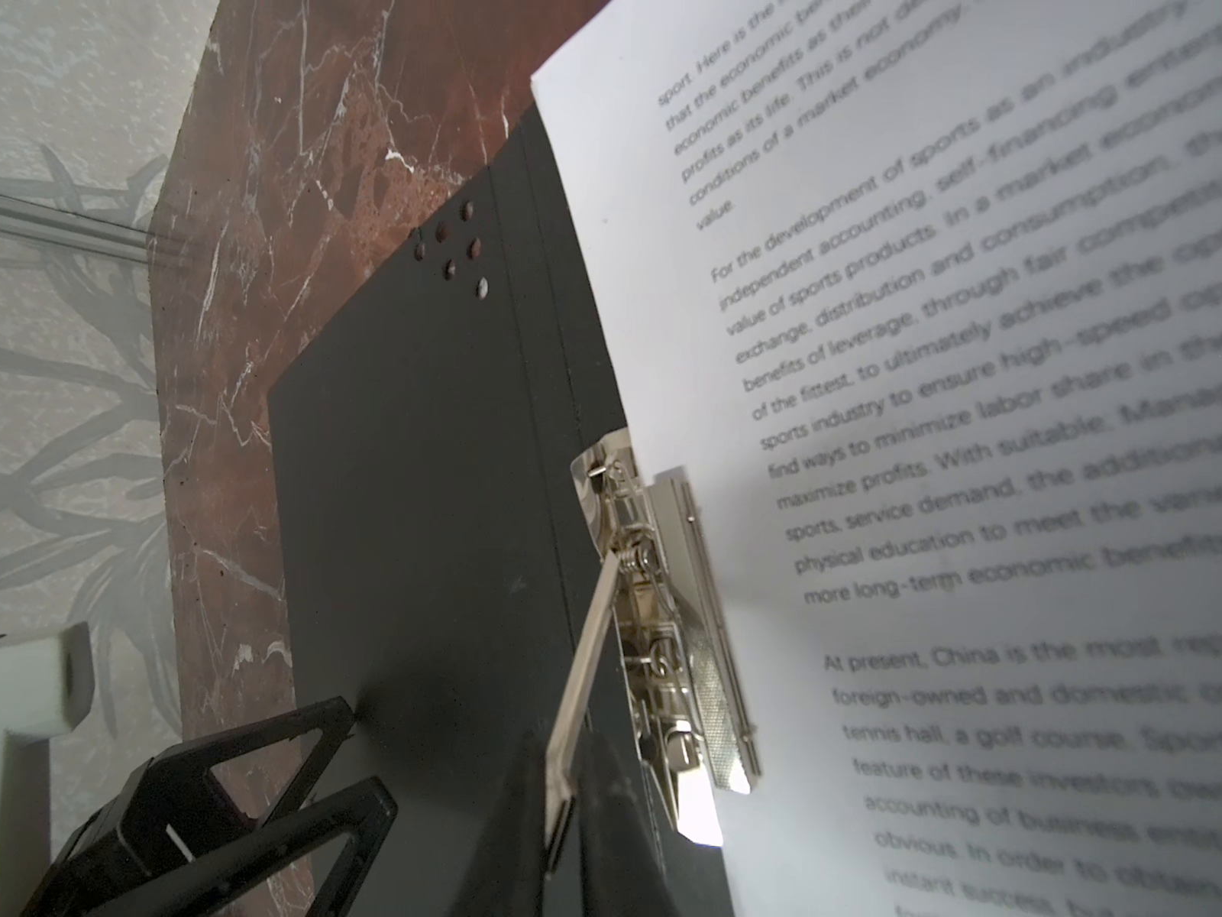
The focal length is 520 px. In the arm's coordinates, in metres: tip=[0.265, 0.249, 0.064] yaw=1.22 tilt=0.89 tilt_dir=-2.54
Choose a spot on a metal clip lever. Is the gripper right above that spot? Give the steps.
Metal clip lever: pixel (609, 594)
Going straight down, the gripper lands at: (683, 682)
Error right in the picture ≈ -0.014 m
Error up in the picture ≈ 0.020 m
Picture right, in the arm's axes = (cos(yaw), sin(yaw)) = (cos(1.22), sin(1.22)) = (0.344, 0.939)
Picture up, in the arm's axes = (-sin(yaw), cos(yaw)) = (-0.939, 0.344)
Move = error right × picture right + error up × picture up = -0.014 × (0.344, 0.939) + 0.020 × (-0.939, 0.344) = (-0.024, -0.006) m
Target = tip + move = (0.265, 0.249) + (-0.024, -0.006) = (0.241, 0.243) m
Distance to move = √((-0.024)² + (-0.006)²) = 0.025 m
Lined up (within 0.02 m)? 0.025 ≥ 0.02, so no
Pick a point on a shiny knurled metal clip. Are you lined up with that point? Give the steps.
Shiny knurled metal clip: pixel (654, 584)
Going straight down, the gripper lands at: (683, 682)
Error right in the picture ≈ -0.008 m
Error up in the picture ≈ 0.022 m
Picture right, in the arm's axes = (cos(yaw), sin(yaw)) = (cos(1.22), sin(1.22)) = (0.344, 0.939)
Picture up, in the arm's axes = (-sin(yaw), cos(yaw)) = (-0.939, 0.344)
Move = error right × picture right + error up × picture up = -0.008 × (0.344, 0.939) + 0.022 × (-0.939, 0.344) = (-0.023, 0.000) m
Target = tip + move = (0.265, 0.249) + (-0.023, 0.000) = (0.242, 0.249) m
Distance to move = √((-0.023)² + 0.000²) = 0.023 m
Lined up (within 0.02 m)? 0.023 ≥ 0.02, so no
